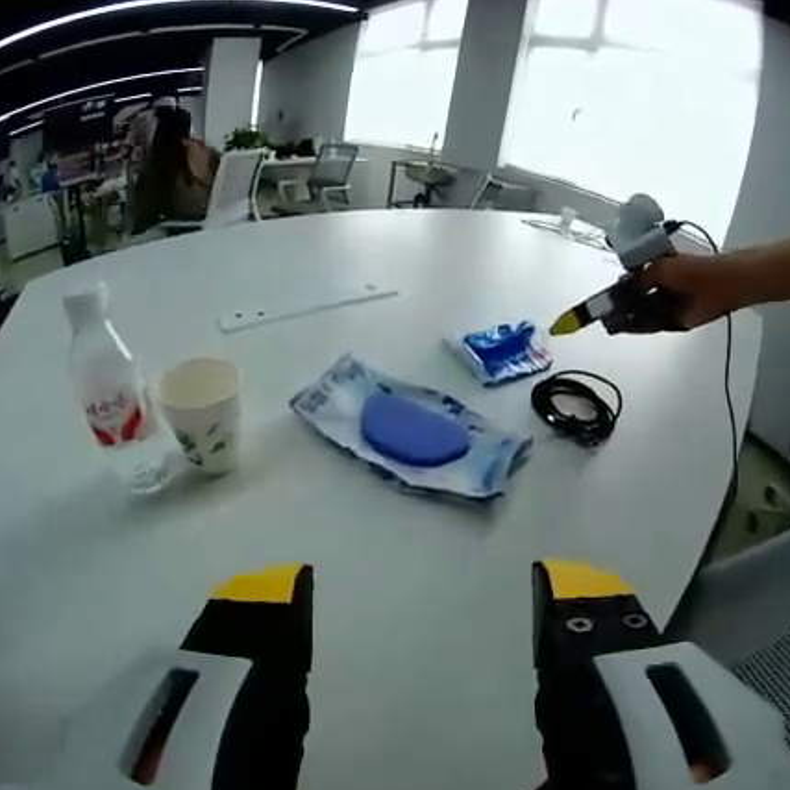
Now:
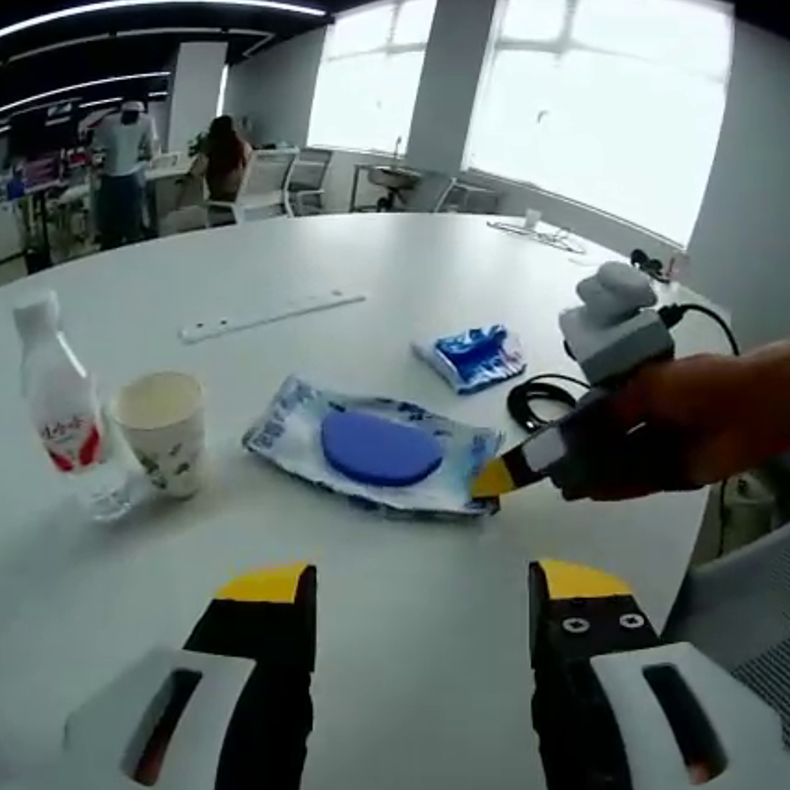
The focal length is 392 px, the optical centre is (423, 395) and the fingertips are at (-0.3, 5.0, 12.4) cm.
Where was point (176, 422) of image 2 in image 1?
[215, 403]
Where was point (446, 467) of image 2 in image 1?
[468, 455]
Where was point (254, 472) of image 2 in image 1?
[284, 455]
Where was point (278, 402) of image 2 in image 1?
[313, 386]
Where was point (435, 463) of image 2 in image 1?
[463, 449]
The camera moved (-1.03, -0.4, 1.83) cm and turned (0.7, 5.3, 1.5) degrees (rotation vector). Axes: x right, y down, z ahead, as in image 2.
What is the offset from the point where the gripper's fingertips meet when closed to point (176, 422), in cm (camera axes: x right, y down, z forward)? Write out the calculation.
Same point in image 1: (215, 403)
Lens distortion: too large to triangulate
Estimated depth: about 21.5 cm
Right of the camera: about -15.8 cm
Down from the camera: about 1.7 cm
Offset = (right, down, depth) - fingertips = (-15.8, 1.7, 21.5) - (-0.3, 5.0, 12.4) = (-15.5, -3.3, 9.1) cm
Would closing now pinch that exact spot? no
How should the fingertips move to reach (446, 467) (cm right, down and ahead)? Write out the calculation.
Same point in image 1: (468, 455)
Lens distortion: small
Corrected for the turn = (468, 455) rotated by (-0.7, -5.3, -1.5) degrees = (433, 459)
Shift in x = 433 - 446 = -13 px
Pixels from centre = 433 - 423 = 10 px
Depth = (focal length * move right - pixels from centre * move ahead) / shift = (392 * (-1.03) - 10 * 1.83) / (-13) = (-403.76 - 18.3) / (-13) = -422.06 / (-13) = 32.5 cm
Right of the camera = (x - centre x) * depth / focal length = (446 - 423) * 32.5 / 392 = 1.9 cm
Down from the camera = (y - centre y) * depth / focal length = (467 - 395) * 32.5 / 392 = 6.0 cm
Offset = (right, down, depth) - fingertips = (1.9, 6.0, 32.5) - (-0.3, 5.0, 12.4) = (2.2, 1.0, 20.1) cm
Would closing now pinch that exact spot? no
